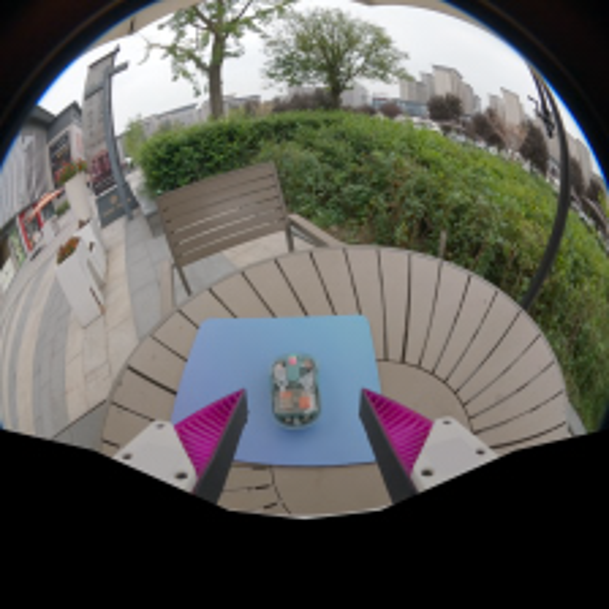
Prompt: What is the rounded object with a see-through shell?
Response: It is a computer mouse with a transparent casing.

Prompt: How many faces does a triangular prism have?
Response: A triangular prism has five faces: two triangles and three quadrilaterals.

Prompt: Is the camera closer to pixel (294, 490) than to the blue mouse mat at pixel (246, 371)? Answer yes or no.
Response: Yes.

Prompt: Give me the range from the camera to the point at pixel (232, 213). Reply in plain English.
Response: From the lens, the point at pixel (232, 213) is about 83.1 centimeters away.

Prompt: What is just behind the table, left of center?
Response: A slatted chair with armrests.

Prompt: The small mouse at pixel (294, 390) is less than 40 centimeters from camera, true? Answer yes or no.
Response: Yes.

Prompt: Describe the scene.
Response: A gripper with two fingers reaches over a round slatted table outdoors, where a computer mouse rests on a mat. An empty slatted chair stands across the table, next to a green hedge. Trees and buildings are visible in the background under a pale sky.

